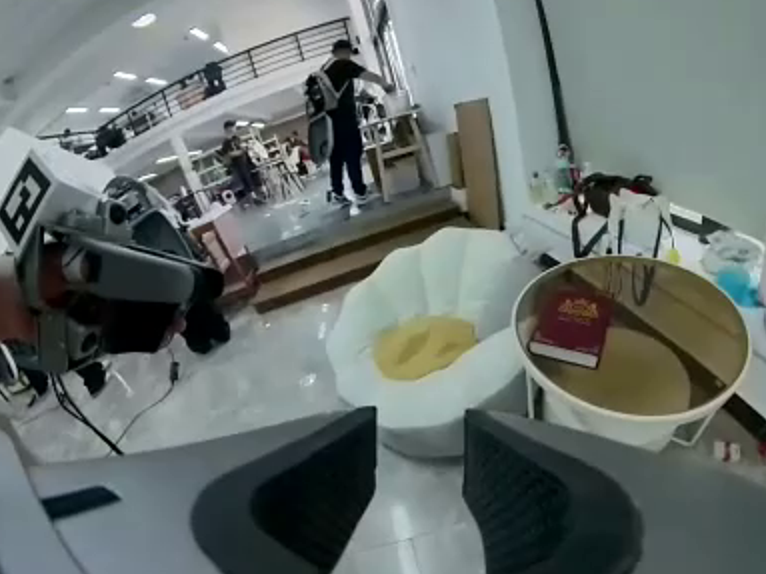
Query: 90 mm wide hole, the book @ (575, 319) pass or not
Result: No.
